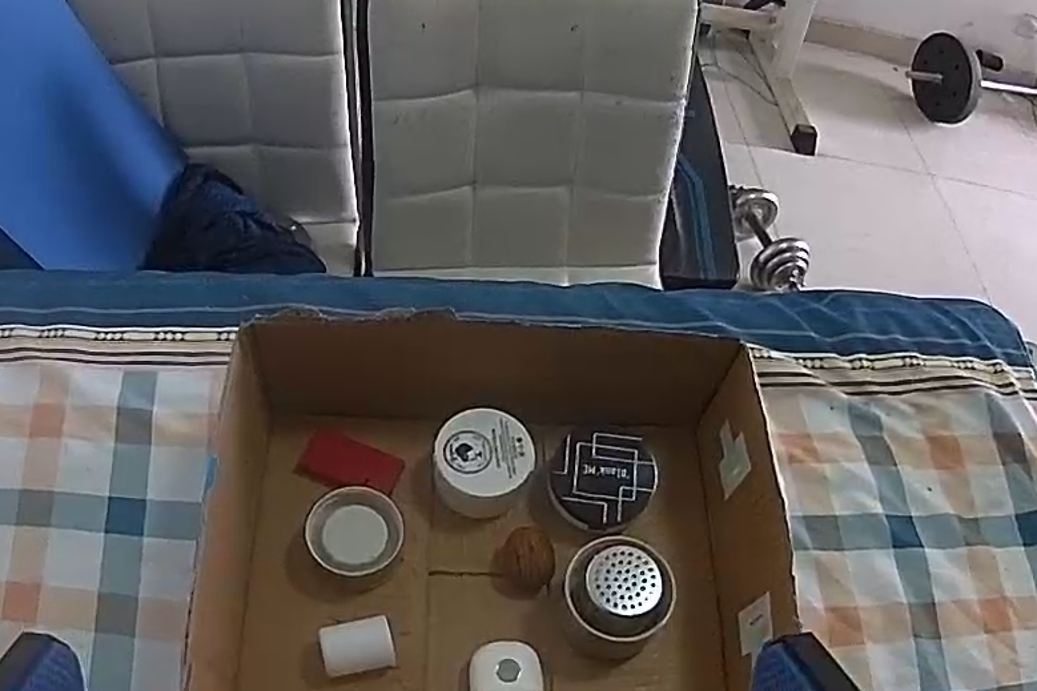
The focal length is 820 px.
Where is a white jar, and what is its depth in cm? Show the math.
Pixel: (483, 460)
Edge pixels: (476, 407), (491, 515)
Span in pixels = sqrt((491 - 476)^2 + (515 - 407)^2) = 109 px
True span ≈ 7.5 cm
Depth = focal length * true span / span in pixels = 820 * 7.5 / 109 = 56.4 cm
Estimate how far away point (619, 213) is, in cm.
103.0
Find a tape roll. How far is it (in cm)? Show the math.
Pixel: (352, 535)
Edge pixels: (304, 534), (404, 534)
Span in pixels = 404 - 304 = 100 px
True span ≈ 6.4 cm
Depth = focal length * true span / span in pixels = 820 * 6.4 / 100 = 52.5 cm
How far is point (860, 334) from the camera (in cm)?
63.0
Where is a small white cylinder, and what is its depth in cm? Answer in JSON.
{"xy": [356, 647], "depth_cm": 47.7}
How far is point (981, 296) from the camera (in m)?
1.65
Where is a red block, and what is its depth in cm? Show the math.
Pixel: (352, 460)
Edge pixels: (305, 445), (395, 486)
Span in pixels = sqrt((395 - 305)^2 + (486 - 445)^2) = 99 px
True span ≈ 7.1 cm
Depth = focal length * true span / span in pixels = 820 * 7.1 / 99 = 58.8 cm
